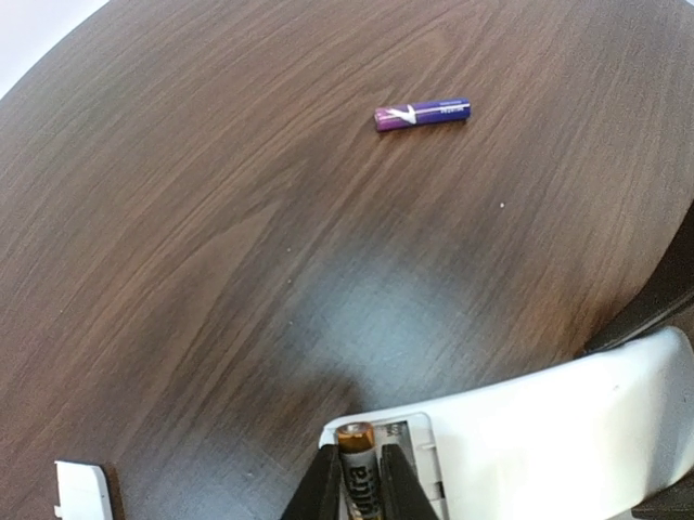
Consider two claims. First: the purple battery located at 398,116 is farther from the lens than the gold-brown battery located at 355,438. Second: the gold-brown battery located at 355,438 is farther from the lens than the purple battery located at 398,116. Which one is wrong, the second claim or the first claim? the second claim
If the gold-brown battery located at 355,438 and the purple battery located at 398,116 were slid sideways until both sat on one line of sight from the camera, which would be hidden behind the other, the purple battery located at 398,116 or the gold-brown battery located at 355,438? the purple battery
